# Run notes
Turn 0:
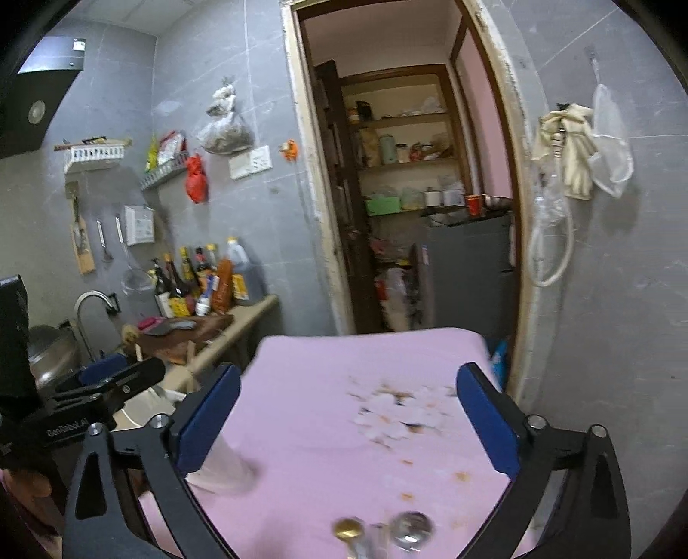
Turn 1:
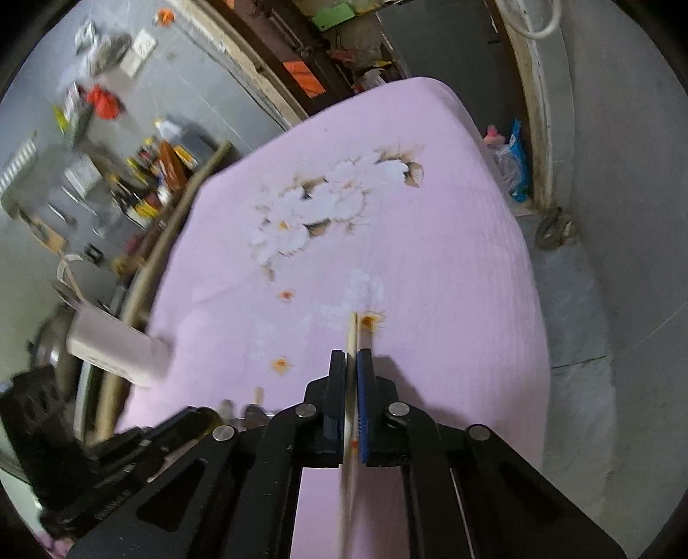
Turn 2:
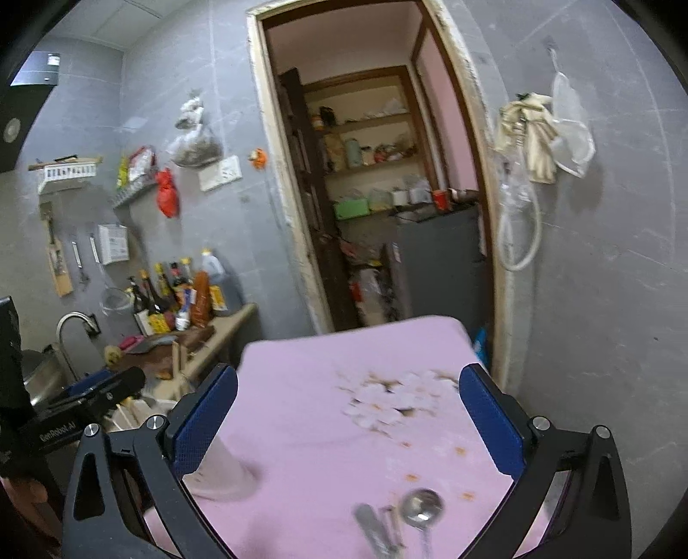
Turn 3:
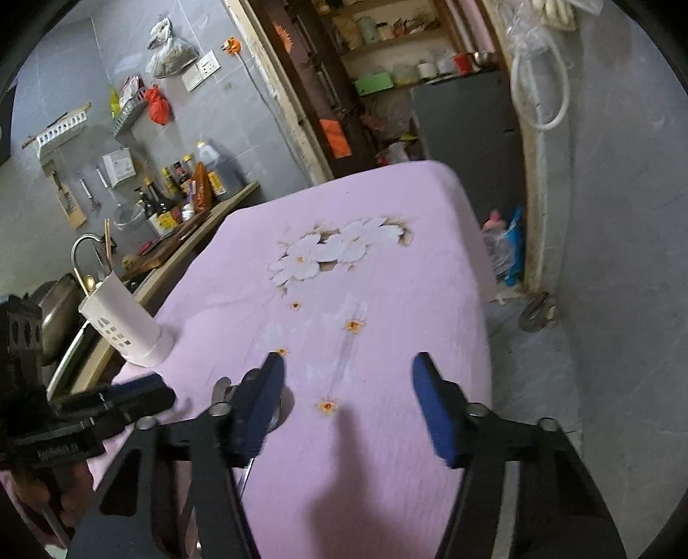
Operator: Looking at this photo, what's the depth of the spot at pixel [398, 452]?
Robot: 0.12 m.
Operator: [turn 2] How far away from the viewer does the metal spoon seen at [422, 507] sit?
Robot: 0.19 m.
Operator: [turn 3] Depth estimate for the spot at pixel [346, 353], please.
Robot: 0.18 m.
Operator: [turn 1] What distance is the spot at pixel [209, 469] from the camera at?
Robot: 0.05 m.
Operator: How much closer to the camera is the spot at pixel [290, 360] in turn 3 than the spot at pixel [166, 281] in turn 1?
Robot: 0.17 m.
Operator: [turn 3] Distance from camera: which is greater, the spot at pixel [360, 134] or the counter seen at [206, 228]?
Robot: The spot at pixel [360, 134].
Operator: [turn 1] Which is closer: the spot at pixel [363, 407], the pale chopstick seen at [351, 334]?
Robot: The spot at pixel [363, 407].
